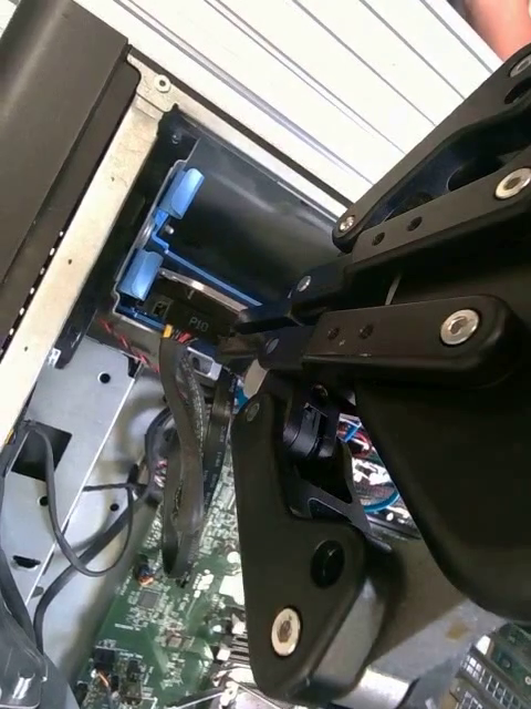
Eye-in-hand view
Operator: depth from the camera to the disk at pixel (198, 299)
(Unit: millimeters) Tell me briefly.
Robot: Approximately 165 mm.
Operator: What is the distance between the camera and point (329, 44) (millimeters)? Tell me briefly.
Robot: Estimated at 313 mm.
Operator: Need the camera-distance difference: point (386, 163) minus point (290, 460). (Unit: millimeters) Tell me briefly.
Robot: 241 mm behind.
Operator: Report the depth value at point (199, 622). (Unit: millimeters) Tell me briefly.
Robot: Looks like 320 mm.
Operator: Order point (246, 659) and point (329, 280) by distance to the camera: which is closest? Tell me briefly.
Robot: Should be point (329, 280).
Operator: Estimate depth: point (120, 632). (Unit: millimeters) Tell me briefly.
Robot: About 302 mm.
